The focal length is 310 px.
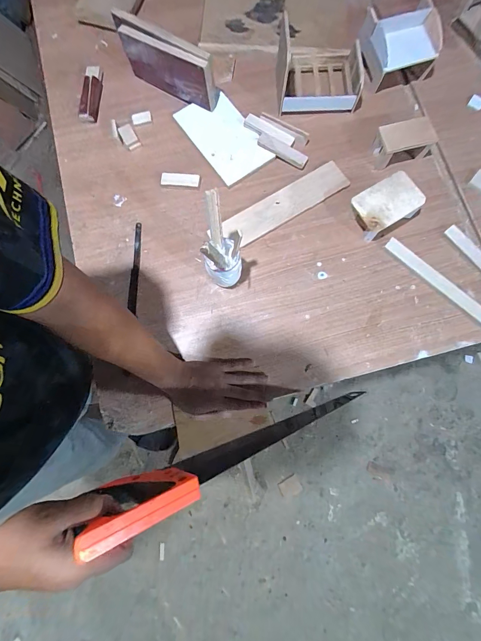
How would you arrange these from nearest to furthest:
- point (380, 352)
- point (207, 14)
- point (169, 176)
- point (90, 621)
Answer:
1. point (380, 352)
2. point (169, 176)
3. point (207, 14)
4. point (90, 621)

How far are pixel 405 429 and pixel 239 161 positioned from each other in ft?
3.864

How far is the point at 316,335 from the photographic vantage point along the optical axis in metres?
0.580

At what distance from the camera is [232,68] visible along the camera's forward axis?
68.5 cm

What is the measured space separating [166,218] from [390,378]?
110.5 cm

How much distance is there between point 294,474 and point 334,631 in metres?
0.550

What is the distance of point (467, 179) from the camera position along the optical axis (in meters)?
0.636

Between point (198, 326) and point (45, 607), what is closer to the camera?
point (198, 326)

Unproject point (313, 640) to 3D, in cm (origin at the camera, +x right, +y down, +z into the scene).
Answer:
(26.6, 117.1, 111.9)

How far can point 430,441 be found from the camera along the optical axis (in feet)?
4.007

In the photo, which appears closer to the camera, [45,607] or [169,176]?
[169,176]

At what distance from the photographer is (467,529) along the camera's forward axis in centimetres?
115.1

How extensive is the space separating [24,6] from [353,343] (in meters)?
2.003

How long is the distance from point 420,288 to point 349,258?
0.147 metres

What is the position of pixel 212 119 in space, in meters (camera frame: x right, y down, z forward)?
(-0.060, -0.430, 0.653)

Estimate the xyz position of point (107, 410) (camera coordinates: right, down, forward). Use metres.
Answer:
(-0.241, 0.163, 0.556)

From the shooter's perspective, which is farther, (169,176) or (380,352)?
(169,176)

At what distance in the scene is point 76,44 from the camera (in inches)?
27.14

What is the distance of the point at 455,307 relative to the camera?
583 millimetres

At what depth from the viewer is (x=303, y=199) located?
627mm

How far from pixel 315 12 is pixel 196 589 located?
1812mm

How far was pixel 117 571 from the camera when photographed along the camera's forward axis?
3.844ft

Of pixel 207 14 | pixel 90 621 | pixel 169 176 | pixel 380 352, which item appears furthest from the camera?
pixel 90 621
